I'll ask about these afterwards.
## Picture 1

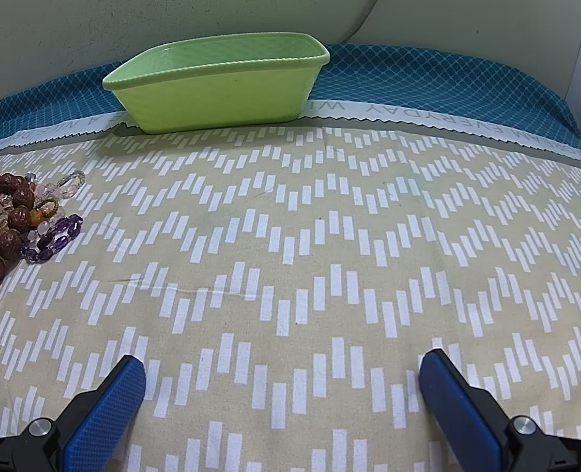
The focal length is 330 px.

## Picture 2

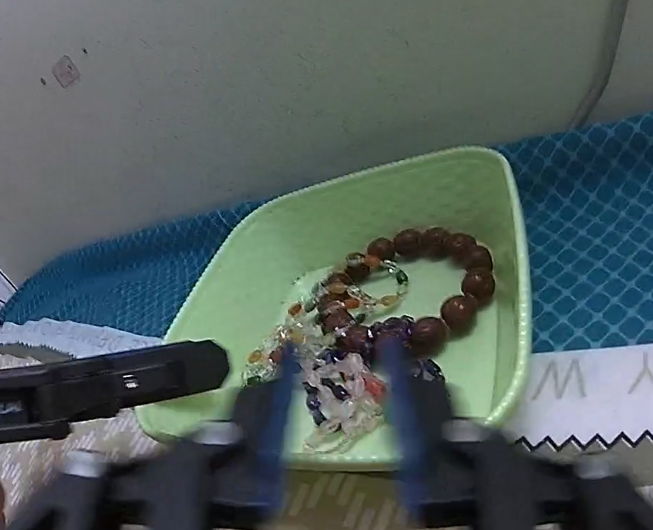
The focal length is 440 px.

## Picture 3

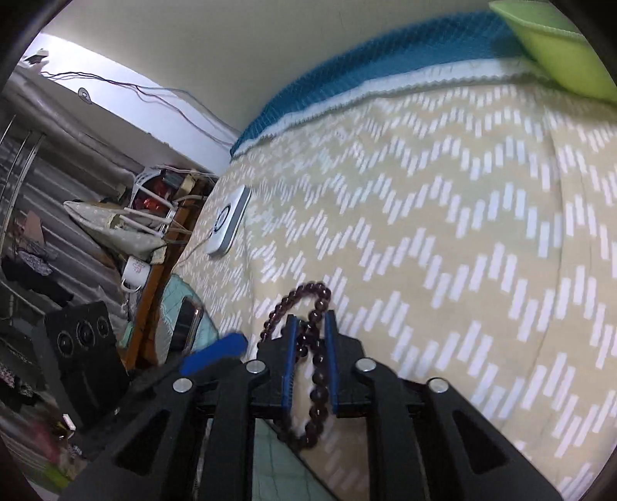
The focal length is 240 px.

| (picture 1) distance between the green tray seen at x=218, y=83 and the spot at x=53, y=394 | 20.0 centimeters |
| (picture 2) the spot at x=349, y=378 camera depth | 19.7 centimeters |
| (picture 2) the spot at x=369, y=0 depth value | 20.8 centimeters |
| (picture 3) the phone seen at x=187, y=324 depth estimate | 25.5 centimeters |
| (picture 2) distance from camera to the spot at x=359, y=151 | 28.7 centimeters |
